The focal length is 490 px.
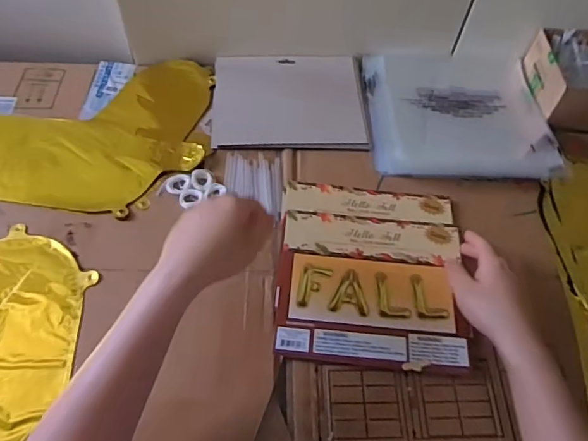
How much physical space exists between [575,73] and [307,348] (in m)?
0.554

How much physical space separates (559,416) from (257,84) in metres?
0.528

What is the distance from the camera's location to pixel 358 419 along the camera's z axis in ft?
1.537

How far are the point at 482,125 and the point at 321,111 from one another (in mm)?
217

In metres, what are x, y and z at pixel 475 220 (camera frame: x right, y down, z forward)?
(0.216, 0.000, 0.586)

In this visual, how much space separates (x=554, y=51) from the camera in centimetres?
68.9

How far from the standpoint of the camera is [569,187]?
2.014 ft

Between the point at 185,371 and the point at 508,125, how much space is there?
20.21 inches

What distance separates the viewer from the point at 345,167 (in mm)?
622

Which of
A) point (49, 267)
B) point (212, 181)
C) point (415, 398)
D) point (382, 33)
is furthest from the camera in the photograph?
point (382, 33)

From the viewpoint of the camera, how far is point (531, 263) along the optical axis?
1.847 feet

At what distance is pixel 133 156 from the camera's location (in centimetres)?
61.4

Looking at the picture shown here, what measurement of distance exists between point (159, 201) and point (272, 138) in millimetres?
171

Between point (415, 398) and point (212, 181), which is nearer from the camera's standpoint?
point (415, 398)

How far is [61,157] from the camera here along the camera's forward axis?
601 mm

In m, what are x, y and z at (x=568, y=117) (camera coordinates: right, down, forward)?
(0.368, -0.138, 0.659)

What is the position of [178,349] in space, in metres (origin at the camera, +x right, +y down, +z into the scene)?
(-0.114, 0.127, 0.484)

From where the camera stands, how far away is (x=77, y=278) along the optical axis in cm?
52.1

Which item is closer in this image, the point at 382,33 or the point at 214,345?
the point at 214,345

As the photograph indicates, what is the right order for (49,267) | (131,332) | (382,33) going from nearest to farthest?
(131,332) → (49,267) → (382,33)

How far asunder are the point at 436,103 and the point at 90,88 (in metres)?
0.479

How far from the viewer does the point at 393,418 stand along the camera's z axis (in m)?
0.470

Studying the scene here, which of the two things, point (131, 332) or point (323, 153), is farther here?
point (323, 153)
